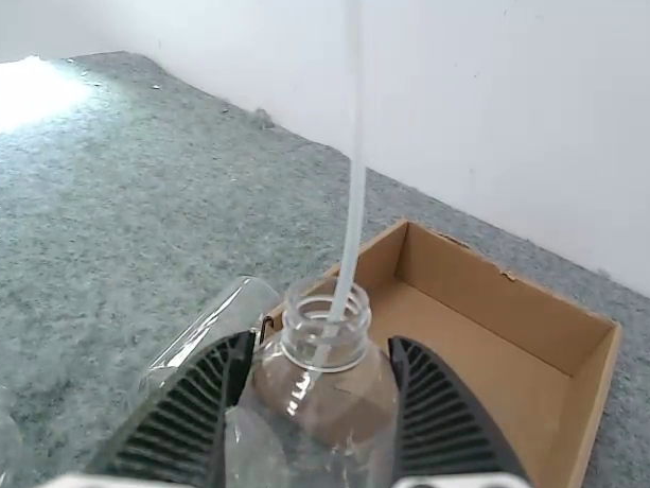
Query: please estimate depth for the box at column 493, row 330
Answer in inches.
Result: 13.8
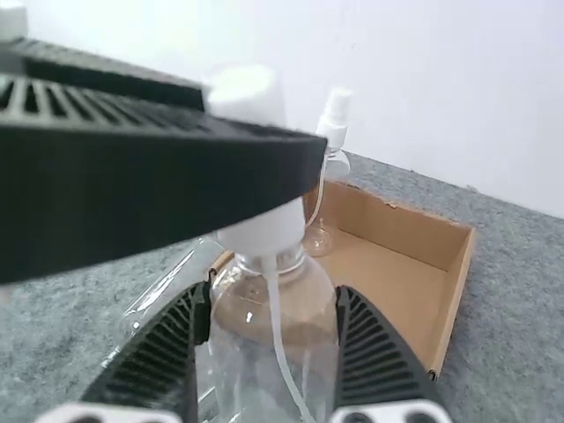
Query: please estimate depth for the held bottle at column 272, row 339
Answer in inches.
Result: 4.6
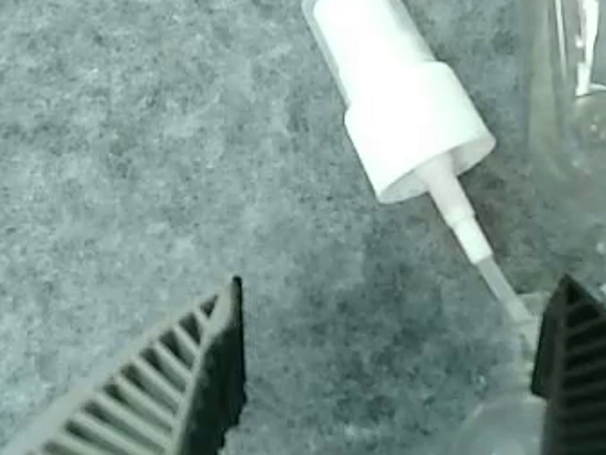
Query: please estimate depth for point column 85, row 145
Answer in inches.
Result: 6.4
